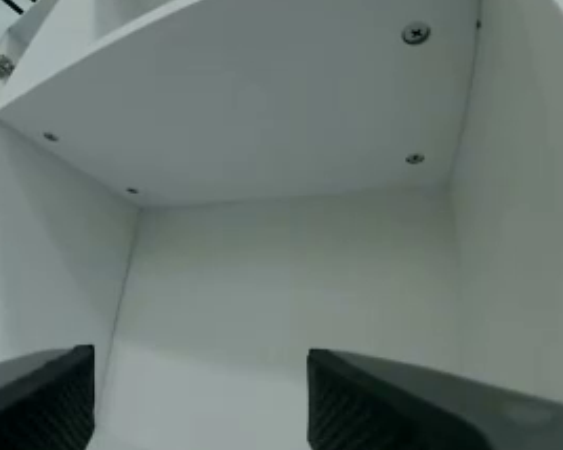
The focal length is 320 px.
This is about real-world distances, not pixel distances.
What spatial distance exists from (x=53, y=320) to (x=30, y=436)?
0.315m

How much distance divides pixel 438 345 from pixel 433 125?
0.178 metres

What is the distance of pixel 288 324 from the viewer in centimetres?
31.0

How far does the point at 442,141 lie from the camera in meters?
0.247

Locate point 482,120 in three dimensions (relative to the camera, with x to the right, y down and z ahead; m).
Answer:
(0.124, -0.060, 0.182)

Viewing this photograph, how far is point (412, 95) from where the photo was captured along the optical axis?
0.202 metres

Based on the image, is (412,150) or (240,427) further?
(240,427)

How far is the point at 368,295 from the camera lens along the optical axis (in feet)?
0.981

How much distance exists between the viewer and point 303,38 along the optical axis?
16.4 cm

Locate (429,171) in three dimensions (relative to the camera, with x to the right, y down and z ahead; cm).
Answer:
(13.6, -4.7, 29.0)

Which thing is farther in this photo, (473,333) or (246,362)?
(246,362)

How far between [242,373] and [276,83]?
0.266m

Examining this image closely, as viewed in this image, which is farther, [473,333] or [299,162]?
[299,162]

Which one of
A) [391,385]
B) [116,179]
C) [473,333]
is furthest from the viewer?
[116,179]

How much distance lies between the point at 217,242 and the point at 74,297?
0.183 m

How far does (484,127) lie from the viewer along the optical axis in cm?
18.1

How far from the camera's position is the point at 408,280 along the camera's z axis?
29.2 cm

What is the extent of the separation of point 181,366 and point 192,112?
0.879 ft

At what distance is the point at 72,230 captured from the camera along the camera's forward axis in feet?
1.029

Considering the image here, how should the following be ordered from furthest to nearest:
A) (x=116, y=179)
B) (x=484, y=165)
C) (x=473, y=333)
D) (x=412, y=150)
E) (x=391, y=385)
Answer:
1. (x=116, y=179)
2. (x=412, y=150)
3. (x=473, y=333)
4. (x=484, y=165)
5. (x=391, y=385)

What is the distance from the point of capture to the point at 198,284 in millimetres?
354

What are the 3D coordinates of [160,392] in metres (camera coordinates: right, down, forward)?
(-0.127, 0.193, 0.320)

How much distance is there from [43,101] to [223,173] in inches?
7.32
